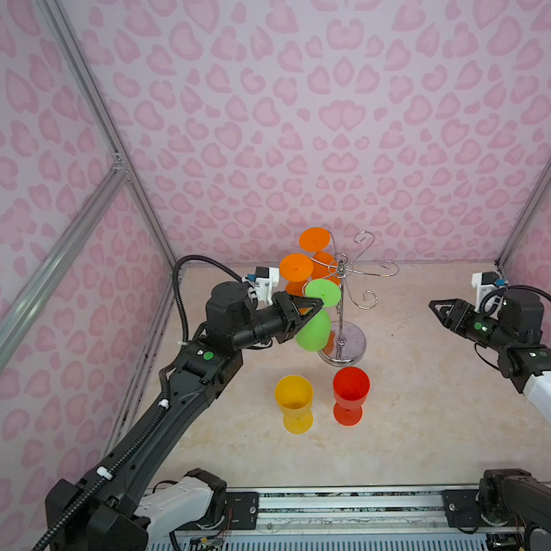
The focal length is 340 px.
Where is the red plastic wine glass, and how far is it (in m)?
(351, 386), 0.764 m
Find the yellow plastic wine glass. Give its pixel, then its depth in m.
(293, 393), 0.804 m
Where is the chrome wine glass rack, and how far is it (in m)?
(346, 345), 1.042 m
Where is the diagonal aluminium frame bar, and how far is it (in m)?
(51, 273), 0.672 m
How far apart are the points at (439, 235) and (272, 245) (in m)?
0.576
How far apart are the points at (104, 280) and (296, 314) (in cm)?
59.3
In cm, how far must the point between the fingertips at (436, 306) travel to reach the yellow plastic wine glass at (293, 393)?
39.0
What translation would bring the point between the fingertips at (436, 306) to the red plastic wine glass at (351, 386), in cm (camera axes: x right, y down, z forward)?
-20.0, 17.8, -2.9
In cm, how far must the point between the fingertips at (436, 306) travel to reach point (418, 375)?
25.7
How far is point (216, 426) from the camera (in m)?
0.876
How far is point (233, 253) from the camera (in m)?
1.227
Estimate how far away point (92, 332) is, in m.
0.852
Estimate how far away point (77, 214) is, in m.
0.790
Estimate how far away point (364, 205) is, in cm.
108.7
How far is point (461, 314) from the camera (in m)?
0.688
